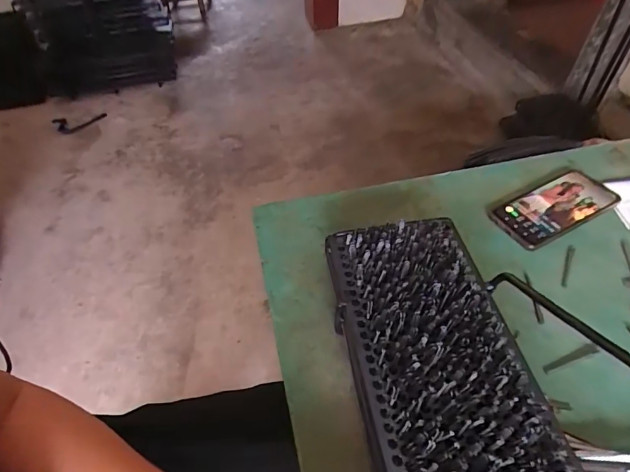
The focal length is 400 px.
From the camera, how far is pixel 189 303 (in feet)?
3.899

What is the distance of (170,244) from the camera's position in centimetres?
136.0

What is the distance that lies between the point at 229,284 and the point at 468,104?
118.2 cm

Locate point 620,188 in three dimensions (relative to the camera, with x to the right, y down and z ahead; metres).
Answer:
(0.420, -0.066, 0.591)

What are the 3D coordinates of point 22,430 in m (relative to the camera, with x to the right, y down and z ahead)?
(-0.207, 0.138, 0.271)

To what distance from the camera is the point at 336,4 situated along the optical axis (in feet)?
7.856

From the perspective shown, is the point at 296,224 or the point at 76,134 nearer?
the point at 296,224

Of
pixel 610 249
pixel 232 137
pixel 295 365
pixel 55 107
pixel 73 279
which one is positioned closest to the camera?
pixel 295 365

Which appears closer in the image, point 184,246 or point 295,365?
point 295,365

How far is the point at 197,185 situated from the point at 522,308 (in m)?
1.321

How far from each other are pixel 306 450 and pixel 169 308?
3.013 ft

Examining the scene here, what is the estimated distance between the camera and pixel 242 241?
1387mm

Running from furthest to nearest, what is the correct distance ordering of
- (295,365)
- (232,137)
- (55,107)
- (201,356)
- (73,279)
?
(55,107), (232,137), (73,279), (201,356), (295,365)

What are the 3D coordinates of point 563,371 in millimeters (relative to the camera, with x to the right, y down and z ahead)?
(252, 138, 433)

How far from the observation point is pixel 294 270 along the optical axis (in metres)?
0.512

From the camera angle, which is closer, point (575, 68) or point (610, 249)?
point (610, 249)

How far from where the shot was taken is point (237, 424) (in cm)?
42.8

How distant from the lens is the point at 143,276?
130.9 cm

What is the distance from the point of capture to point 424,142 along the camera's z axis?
5.422 ft

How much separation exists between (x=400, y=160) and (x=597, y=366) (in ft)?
4.163

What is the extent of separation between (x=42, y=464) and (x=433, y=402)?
0.954 feet

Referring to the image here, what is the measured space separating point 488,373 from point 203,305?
0.975 m

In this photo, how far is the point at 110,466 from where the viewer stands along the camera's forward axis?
0.920ft
